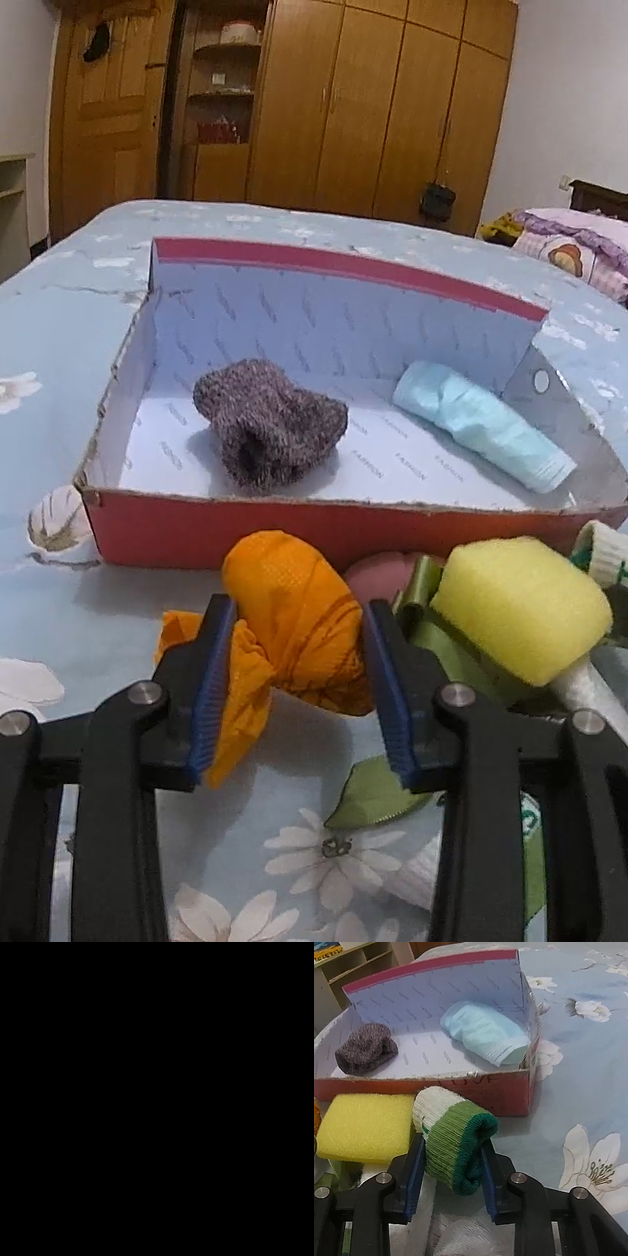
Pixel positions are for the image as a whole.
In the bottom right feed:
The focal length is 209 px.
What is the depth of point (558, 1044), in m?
0.196
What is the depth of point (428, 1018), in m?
0.303
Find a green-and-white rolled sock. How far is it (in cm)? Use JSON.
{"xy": [454, 1139], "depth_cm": 9.6}
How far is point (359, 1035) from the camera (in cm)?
24.4
